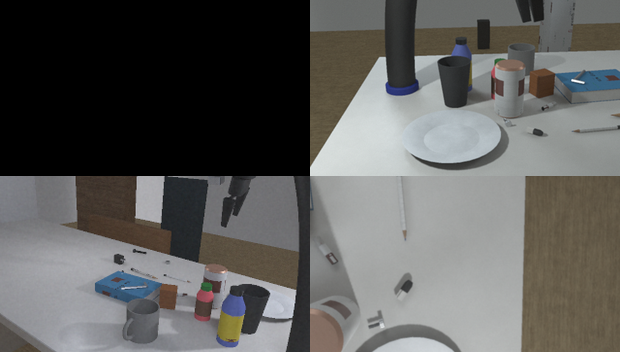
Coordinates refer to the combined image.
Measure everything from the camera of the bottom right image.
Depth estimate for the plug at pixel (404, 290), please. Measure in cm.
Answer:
32.0 centimetres.
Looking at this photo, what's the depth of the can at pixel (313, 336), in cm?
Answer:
18.6 centimetres.
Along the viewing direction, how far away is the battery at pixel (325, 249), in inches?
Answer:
11.3 inches.
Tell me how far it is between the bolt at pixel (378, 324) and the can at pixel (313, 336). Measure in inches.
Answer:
4.9 inches.
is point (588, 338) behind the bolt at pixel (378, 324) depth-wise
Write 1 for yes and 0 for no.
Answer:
1
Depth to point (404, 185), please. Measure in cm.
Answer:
33.9 centimetres.
